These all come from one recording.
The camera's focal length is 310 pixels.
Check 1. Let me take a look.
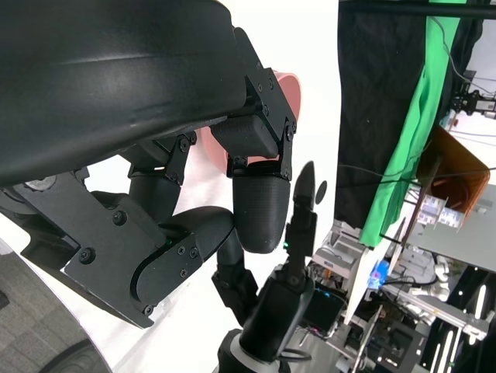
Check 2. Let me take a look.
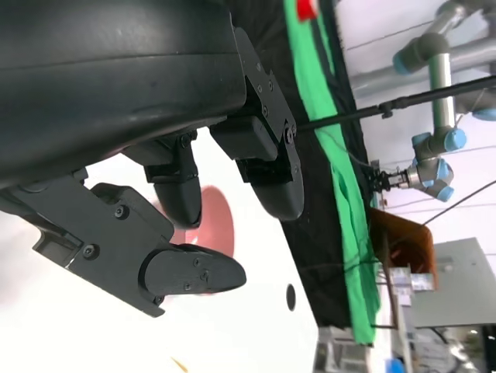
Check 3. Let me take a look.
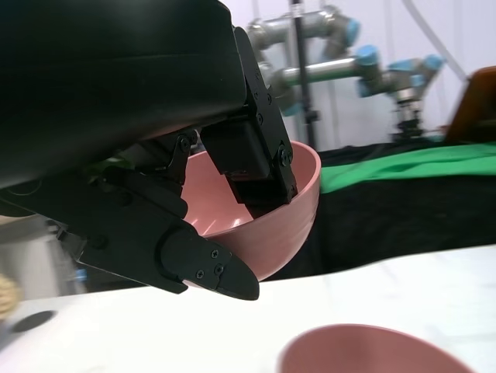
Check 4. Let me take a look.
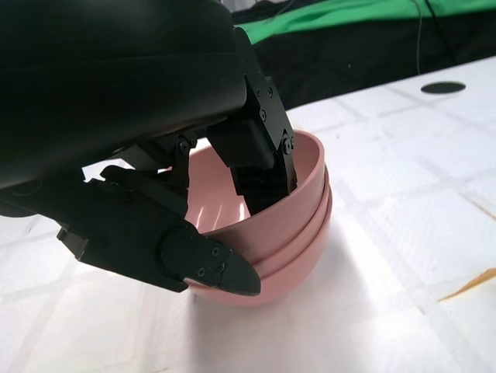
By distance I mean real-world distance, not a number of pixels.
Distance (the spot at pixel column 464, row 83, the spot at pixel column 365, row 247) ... 36.4cm
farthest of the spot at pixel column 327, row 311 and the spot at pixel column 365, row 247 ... the spot at pixel column 365, row 247
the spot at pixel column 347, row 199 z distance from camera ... 28.3cm
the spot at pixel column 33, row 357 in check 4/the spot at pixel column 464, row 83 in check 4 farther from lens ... the spot at pixel column 464, row 83 in check 4
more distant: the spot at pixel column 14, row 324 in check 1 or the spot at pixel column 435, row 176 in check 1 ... the spot at pixel column 435, row 176 in check 1
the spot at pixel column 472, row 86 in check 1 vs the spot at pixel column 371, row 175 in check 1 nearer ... the spot at pixel column 371, row 175 in check 1
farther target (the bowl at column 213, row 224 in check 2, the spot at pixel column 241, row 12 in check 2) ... the spot at pixel column 241, row 12 in check 2
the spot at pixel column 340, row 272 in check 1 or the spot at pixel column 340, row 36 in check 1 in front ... the spot at pixel column 340, row 36 in check 1
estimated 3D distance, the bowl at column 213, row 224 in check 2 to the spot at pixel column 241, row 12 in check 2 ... 57.6cm
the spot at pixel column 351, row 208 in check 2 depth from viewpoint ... 89.9cm
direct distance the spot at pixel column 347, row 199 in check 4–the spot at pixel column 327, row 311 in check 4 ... 12.0cm
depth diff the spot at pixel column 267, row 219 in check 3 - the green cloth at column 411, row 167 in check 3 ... -57.0cm
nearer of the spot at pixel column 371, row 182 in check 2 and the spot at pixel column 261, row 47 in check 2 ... the spot at pixel column 261, row 47 in check 2
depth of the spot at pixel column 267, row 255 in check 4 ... 14.5cm
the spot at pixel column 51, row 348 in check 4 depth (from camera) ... 21.0cm
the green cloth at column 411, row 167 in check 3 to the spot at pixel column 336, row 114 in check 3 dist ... 98.1cm
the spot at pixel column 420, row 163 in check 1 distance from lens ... 105.9cm
